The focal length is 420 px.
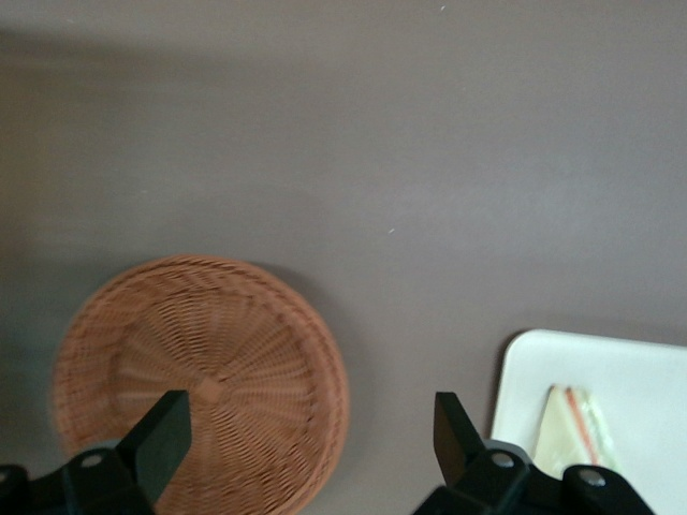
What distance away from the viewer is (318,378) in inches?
16.76

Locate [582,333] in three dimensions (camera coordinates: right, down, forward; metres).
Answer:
(0.256, 0.076, 0.449)

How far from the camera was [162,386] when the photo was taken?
1.463 feet

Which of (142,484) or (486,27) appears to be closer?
(142,484)

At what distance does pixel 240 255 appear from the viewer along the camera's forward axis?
445mm

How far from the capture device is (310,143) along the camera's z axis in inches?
17.12

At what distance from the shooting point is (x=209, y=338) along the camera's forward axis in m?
0.440

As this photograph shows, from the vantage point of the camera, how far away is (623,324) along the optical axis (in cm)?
44.8

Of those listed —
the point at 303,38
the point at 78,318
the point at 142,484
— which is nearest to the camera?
the point at 142,484

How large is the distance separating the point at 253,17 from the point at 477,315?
1.280ft

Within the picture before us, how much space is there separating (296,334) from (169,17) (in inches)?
13.85

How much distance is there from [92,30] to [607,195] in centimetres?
56.3

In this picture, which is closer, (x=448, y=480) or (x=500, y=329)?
(x=448, y=480)

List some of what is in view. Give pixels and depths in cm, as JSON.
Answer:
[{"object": "tray", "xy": [632, 376], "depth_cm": 45.1}, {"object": "basket", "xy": [204, 365], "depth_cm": 44.2}, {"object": "sandwich", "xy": [573, 430], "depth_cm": 45.6}]

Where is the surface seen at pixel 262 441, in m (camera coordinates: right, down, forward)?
(-0.090, 0.192, 0.446)

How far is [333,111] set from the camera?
43.2cm

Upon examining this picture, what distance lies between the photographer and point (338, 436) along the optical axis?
40.4cm

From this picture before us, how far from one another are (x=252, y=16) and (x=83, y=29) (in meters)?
0.176
